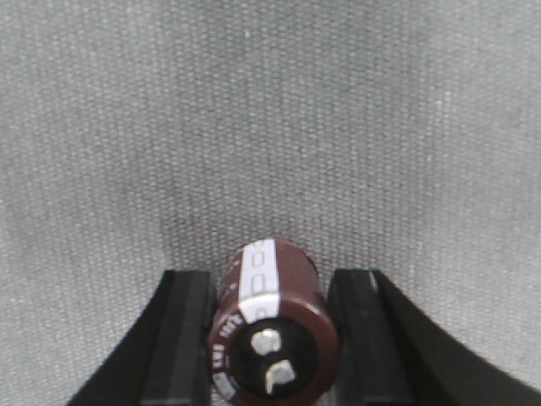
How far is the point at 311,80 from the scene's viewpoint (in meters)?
0.124

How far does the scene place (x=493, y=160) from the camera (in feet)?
0.424

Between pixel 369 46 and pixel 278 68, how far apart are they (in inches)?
1.05

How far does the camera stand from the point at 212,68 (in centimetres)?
12.2

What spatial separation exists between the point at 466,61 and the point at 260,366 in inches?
3.94

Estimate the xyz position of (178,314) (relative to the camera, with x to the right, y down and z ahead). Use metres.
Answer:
(-0.020, 0.024, 0.093)

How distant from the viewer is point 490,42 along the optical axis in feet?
0.398

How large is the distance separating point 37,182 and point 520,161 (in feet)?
0.475

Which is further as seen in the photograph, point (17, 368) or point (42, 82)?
point (17, 368)

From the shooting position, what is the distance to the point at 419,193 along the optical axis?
0.132 metres

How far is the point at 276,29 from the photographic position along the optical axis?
120 millimetres

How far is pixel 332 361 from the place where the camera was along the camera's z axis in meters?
0.092

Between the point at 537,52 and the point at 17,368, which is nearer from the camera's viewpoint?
the point at 537,52

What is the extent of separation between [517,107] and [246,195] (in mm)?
84

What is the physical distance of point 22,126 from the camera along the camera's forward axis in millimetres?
126

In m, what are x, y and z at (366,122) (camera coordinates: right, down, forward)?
(0.028, -0.024, 0.127)

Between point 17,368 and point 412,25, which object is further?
point 17,368
